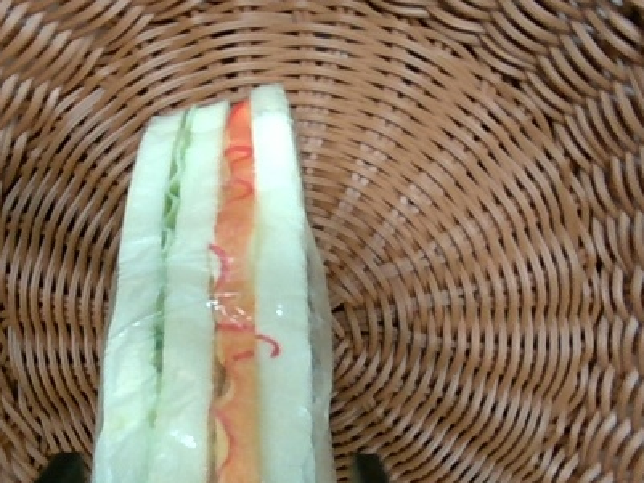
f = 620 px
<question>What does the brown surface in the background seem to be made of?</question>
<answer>It seems to be made of woven wicker or a similar woven material.</answer>
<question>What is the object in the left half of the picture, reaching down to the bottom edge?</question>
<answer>A wrapped sandwich</answer>
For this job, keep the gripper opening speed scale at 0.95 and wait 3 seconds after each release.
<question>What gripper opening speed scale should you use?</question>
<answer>I should use a gripper opening speed scale of 0.95.</answer>
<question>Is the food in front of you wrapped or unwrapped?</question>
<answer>Wrapped</answer>
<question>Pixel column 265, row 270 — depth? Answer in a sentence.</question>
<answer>The image puts pixel column 265, row 270 at a depth of 15.2 cm.</answer>
